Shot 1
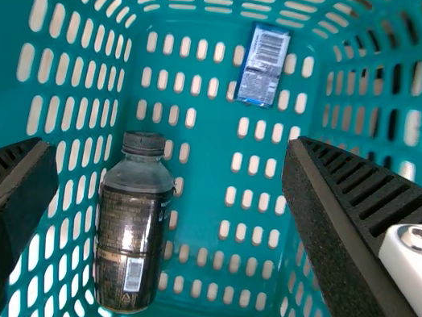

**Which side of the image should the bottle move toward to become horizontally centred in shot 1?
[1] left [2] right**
[2]

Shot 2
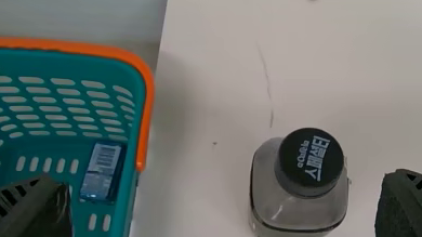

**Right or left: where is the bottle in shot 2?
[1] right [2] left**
[1]

